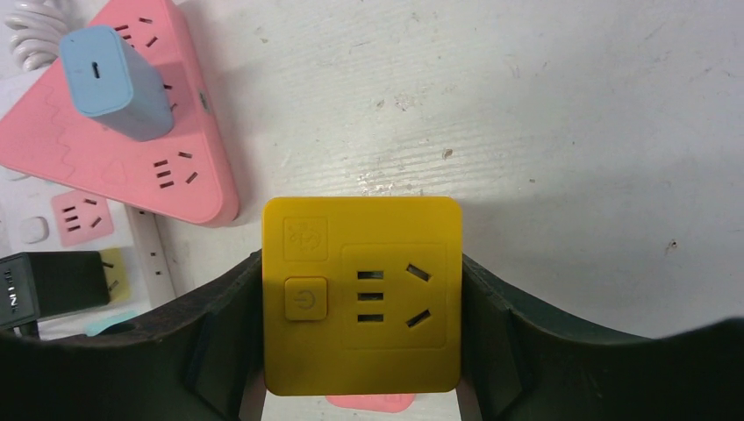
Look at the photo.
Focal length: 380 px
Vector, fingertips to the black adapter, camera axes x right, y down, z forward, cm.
[-16.3, 1.9, 4.8]
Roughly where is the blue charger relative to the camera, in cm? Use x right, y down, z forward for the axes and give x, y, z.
[-11.5, -5.8, 17.1]
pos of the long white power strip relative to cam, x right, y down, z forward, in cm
[-19.4, 0.6, 23.5]
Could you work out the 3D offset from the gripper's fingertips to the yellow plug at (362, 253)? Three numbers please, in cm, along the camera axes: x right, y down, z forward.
[0.1, -0.6, -4.0]
